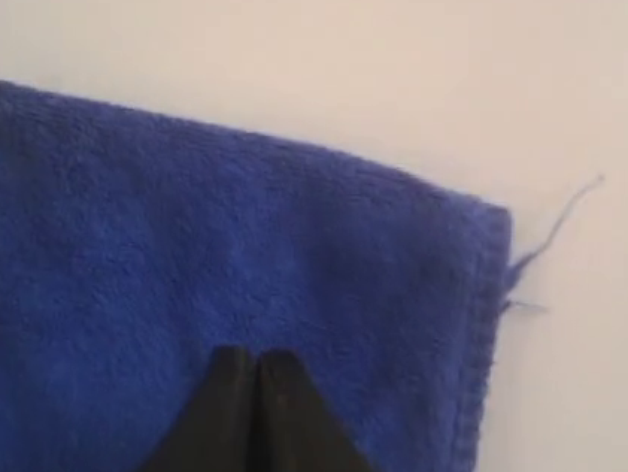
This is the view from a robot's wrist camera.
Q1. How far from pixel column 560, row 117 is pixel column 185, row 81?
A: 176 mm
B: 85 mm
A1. B

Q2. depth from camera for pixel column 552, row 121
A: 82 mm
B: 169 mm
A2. B

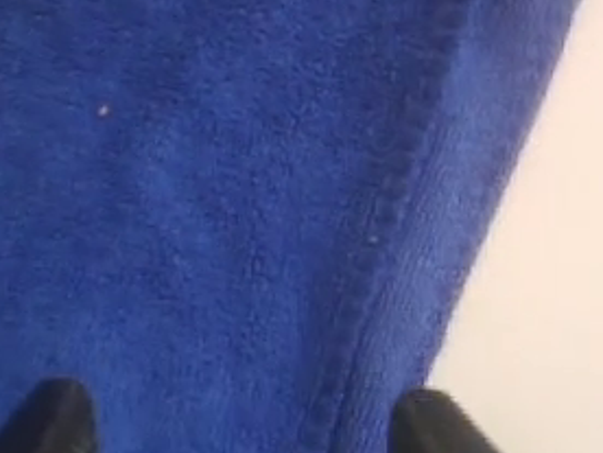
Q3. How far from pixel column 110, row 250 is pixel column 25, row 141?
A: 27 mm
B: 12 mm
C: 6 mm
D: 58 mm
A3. A

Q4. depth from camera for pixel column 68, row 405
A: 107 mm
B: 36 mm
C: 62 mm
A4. A

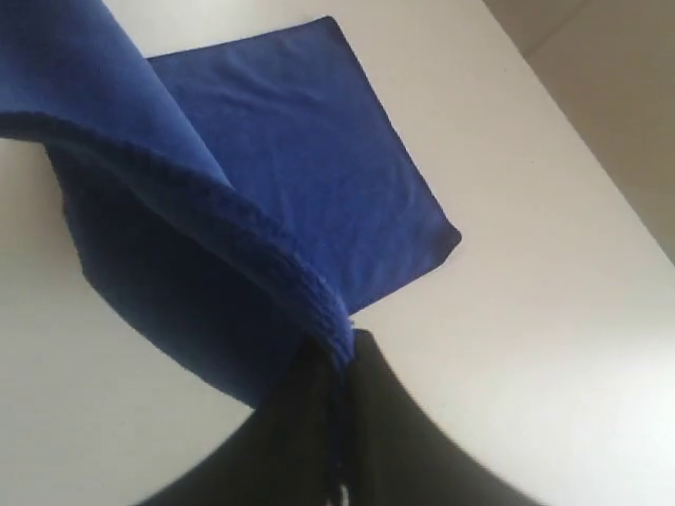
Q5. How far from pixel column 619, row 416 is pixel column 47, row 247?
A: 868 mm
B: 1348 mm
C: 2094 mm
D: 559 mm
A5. D

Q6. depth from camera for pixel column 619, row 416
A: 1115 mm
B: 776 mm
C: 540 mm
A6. C

